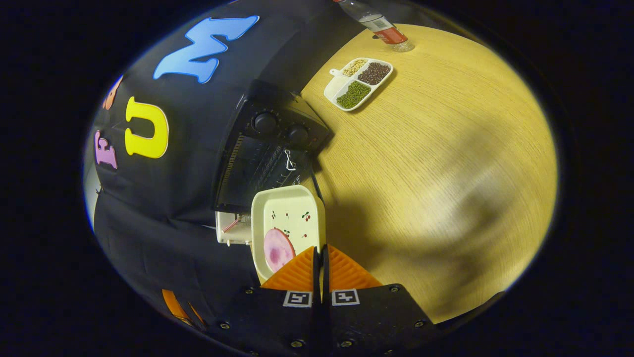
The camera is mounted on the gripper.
The z-distance from the camera to the surface at [313, 118] is 26.9 cm.
Judging by eye, the surface at [216, 124] is 43.8 cm from the camera.
Between the surface at [308, 137] and the surface at [438, 232], the one that comes first in depth is the surface at [438, 232].
A straight line from the surface at [216, 124] to the surface at [330, 106] would be 40.4 cm long.
